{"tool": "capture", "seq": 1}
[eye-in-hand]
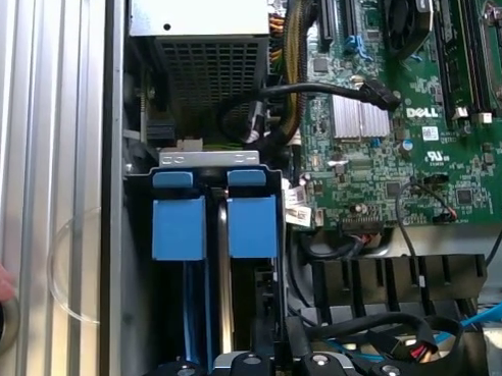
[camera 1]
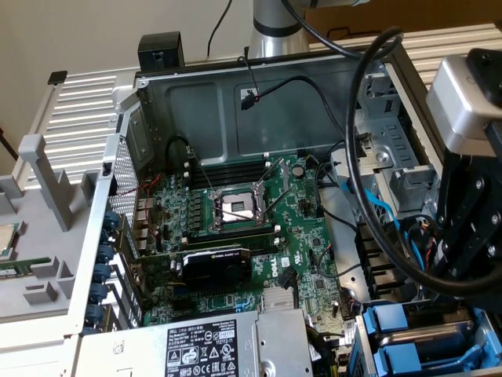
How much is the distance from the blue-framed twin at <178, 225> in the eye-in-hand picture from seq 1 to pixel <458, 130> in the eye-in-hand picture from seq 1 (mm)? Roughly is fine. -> 265 mm
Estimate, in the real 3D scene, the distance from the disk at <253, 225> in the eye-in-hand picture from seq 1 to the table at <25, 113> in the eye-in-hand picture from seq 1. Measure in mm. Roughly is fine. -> 268 mm
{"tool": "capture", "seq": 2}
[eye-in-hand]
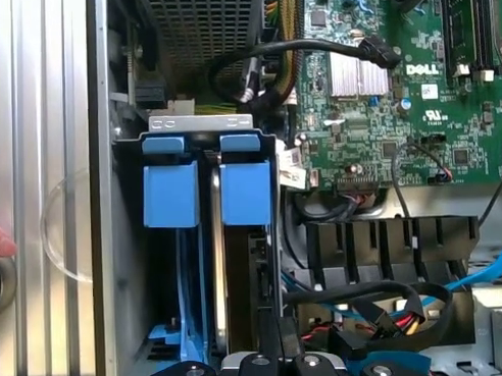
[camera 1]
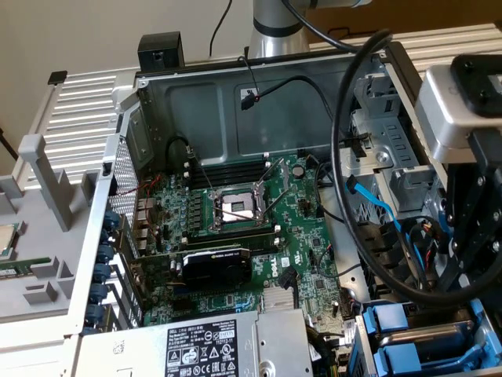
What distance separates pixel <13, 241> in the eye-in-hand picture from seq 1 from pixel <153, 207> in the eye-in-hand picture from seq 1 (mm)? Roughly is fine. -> 218 mm
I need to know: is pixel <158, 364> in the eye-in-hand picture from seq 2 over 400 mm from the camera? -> no
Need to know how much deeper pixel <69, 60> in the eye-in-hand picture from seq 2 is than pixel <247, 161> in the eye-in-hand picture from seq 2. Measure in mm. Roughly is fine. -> 153 mm
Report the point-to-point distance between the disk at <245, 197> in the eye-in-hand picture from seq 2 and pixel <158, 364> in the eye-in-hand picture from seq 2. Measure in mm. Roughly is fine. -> 102 mm
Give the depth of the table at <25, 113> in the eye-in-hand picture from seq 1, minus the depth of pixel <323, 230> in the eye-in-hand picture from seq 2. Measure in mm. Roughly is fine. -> 104 mm
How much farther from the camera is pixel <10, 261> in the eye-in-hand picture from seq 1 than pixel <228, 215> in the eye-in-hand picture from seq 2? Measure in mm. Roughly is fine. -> 151 mm
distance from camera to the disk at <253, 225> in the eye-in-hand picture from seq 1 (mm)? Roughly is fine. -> 175 mm
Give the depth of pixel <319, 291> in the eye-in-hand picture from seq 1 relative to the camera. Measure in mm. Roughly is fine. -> 240 mm
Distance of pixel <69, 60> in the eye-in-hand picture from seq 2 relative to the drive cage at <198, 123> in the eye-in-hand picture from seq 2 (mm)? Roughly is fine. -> 217 mm
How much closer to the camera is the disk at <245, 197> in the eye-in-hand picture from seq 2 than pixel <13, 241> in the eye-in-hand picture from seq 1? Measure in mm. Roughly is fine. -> 153 mm
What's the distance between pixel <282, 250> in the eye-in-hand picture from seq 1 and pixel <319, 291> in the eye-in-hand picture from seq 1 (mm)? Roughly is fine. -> 74 mm
